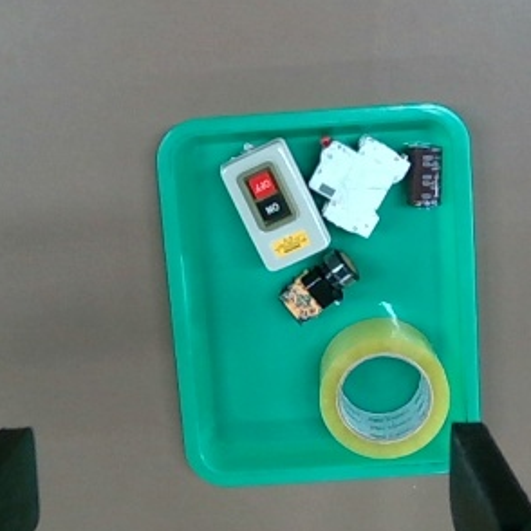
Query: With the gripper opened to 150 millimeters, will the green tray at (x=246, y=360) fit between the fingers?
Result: no
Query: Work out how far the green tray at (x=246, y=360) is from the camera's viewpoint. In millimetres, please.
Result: around 641 millimeters
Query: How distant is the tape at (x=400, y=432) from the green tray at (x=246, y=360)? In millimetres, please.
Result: around 150 millimeters
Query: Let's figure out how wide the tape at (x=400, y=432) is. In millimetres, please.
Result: around 109 millimeters
